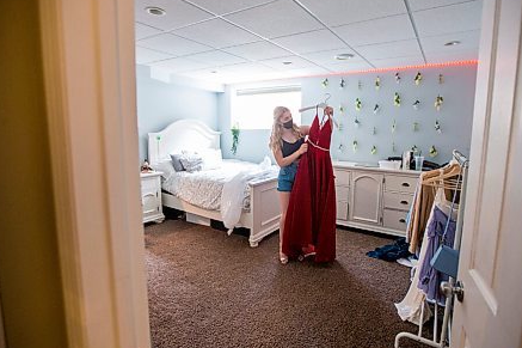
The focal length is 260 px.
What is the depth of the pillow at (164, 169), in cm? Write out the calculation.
Edge pixels: (159, 159), (166, 178)
Real size: about 31.9 cm
Size in pixels = sqrt((166 - 159)^2 + (178 - 159)^2) = 20 px
Depth = focal length * real size / size in pixels = 260 * 31.9 / 20 = 414.7 cm
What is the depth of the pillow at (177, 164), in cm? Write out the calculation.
Edge pixels: (173, 154), (180, 171)
Real size: about 29.3 cm
Size in pixels = sqrt((180 - 173)^2 + (171 - 154)^2) = 18 px
Depth = focal length * real size / size in pixels = 260 * 29.3 / 18 = 423.2 cm
